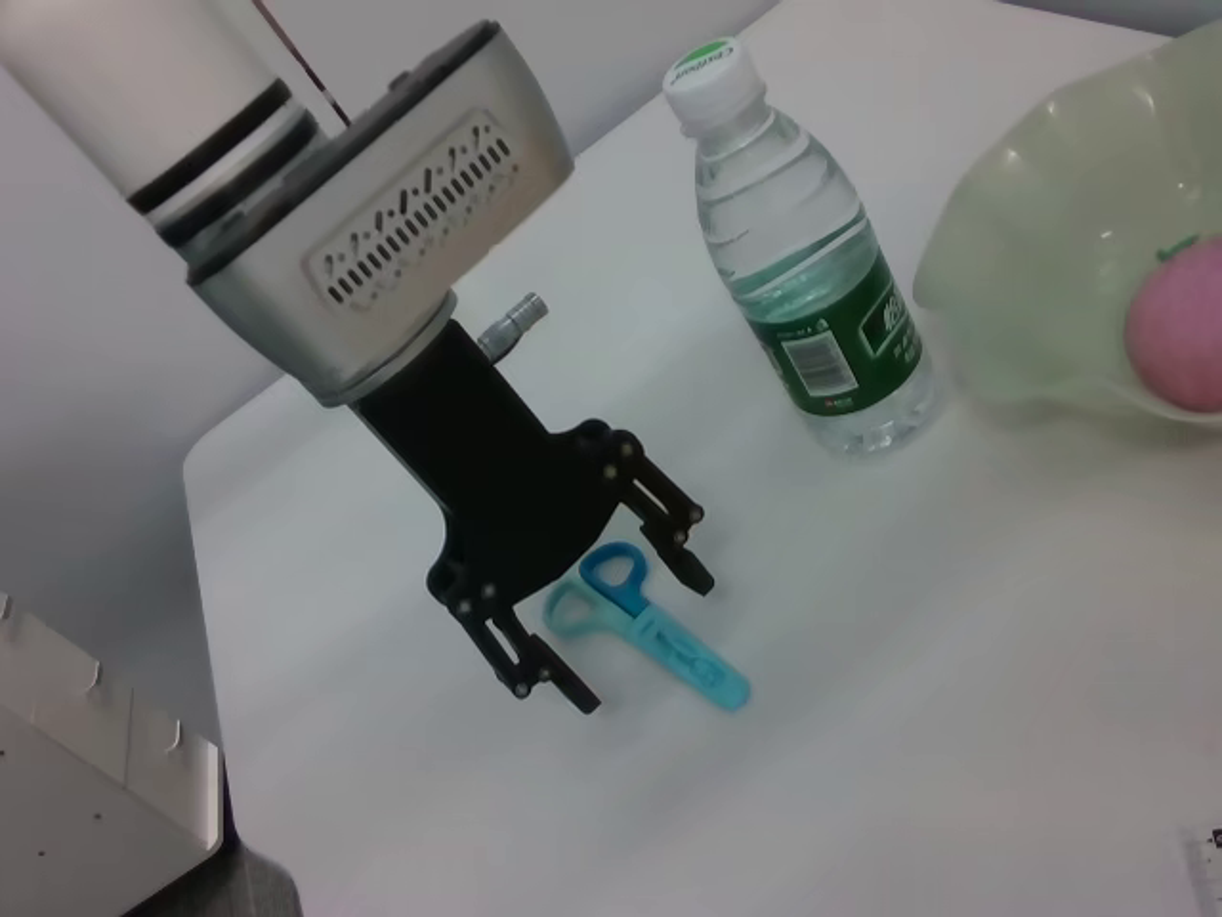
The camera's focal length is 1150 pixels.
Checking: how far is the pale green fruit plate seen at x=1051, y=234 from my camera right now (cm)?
48.9 cm or so.
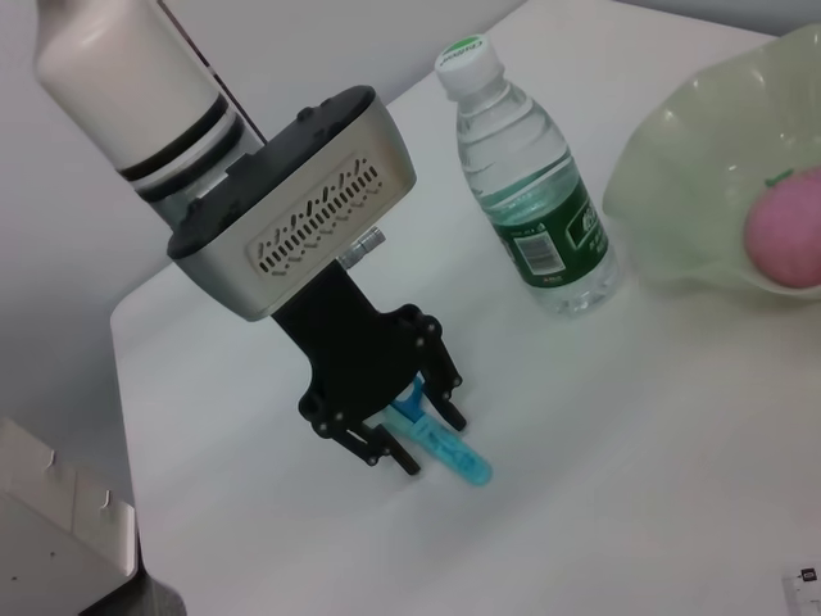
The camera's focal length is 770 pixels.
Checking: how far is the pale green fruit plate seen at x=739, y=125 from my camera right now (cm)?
49.1 cm or so.
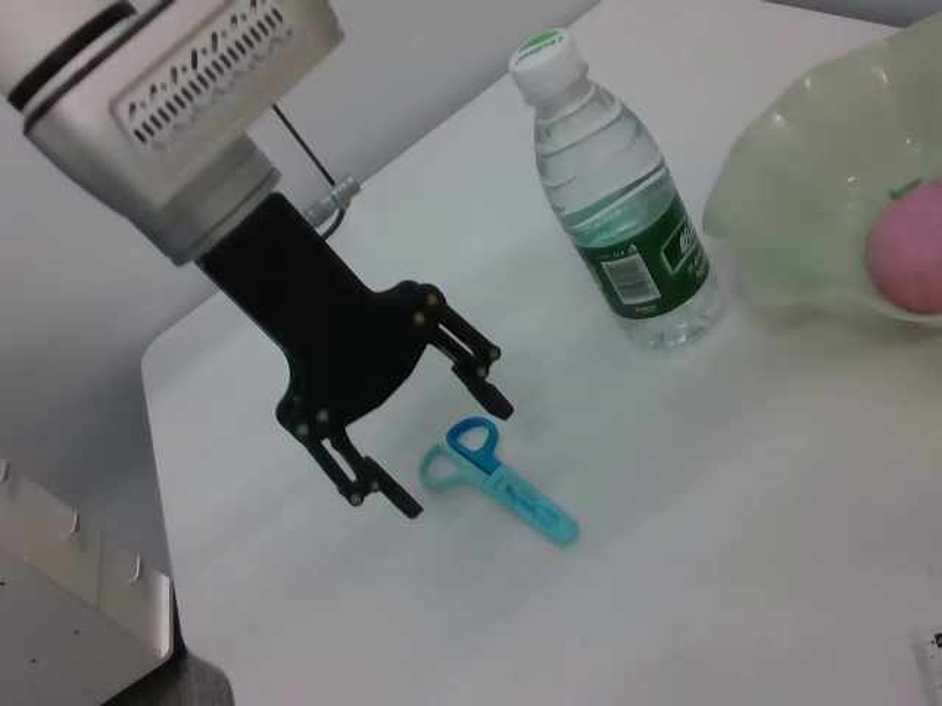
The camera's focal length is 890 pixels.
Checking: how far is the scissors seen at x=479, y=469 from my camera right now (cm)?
49.0 cm or so.
